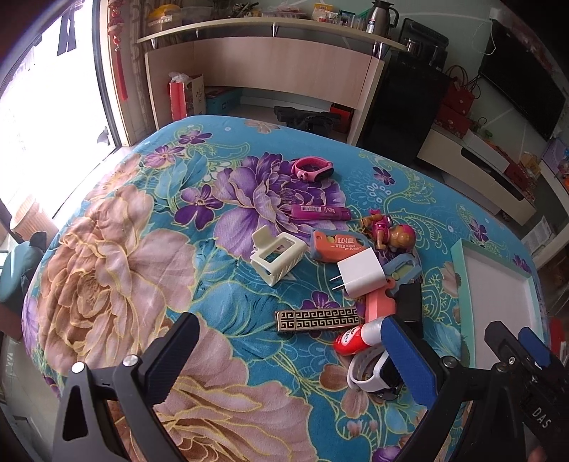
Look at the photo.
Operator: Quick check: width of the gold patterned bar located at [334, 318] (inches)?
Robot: Close to 0.8 in.
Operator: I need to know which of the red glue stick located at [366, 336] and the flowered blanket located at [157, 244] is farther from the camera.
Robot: The flowered blanket, I'd say.
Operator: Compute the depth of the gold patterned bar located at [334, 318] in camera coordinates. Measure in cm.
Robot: Depth: 19.9 cm.
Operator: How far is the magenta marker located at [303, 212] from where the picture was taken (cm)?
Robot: 27.9 cm from the camera.
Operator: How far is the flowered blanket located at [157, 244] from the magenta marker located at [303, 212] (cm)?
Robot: Roughly 18.8 cm in a straight line.
